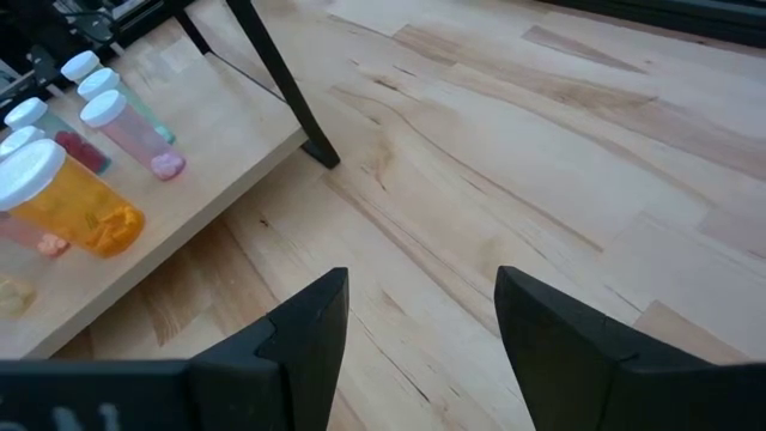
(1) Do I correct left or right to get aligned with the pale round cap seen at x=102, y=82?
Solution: Hmm, left.
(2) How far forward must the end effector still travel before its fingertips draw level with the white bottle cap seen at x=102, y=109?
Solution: Estimated 0.147 m.
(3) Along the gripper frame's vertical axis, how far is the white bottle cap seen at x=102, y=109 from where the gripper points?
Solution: Move the gripper 0.034 m up.
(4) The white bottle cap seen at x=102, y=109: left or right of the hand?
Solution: That's left.
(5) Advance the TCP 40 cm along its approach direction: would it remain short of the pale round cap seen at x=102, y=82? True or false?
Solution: false
